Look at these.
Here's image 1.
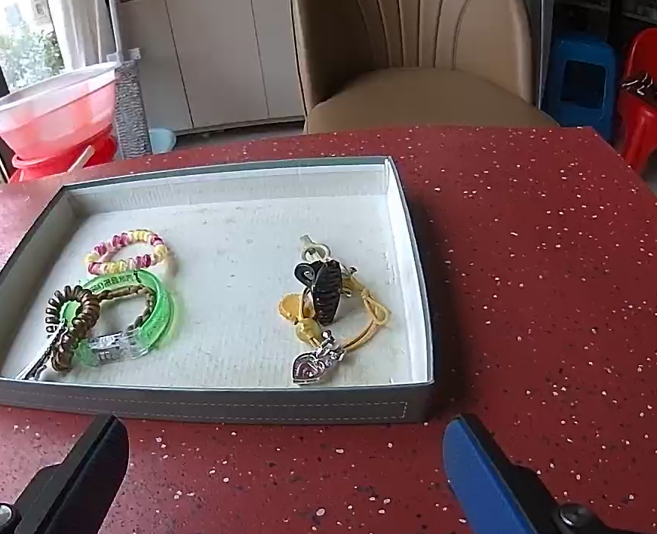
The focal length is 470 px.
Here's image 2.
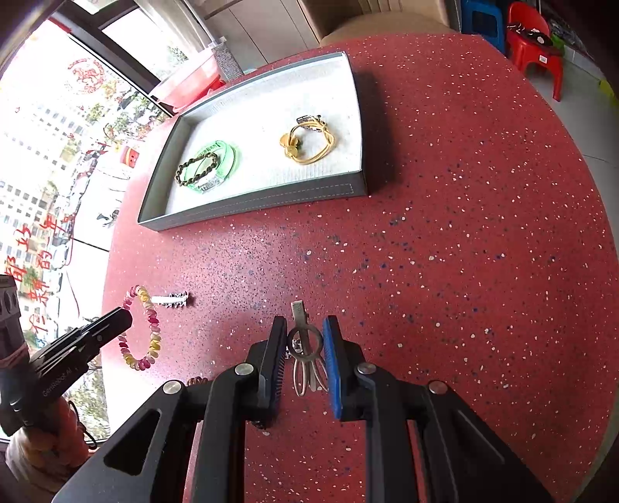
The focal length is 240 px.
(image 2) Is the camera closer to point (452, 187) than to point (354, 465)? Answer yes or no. No
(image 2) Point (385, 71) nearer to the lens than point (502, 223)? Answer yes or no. No
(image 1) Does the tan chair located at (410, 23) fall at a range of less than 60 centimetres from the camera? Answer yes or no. No
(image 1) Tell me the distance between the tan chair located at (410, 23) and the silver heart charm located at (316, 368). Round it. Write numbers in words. Ninety-eight centimetres
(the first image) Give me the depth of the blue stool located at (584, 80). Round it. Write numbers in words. One hundred forty-eight centimetres
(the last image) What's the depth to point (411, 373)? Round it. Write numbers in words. Fourteen centimetres
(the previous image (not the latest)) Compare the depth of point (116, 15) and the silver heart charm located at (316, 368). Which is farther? Point (116, 15)
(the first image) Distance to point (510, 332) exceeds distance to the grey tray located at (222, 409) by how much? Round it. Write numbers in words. Five centimetres
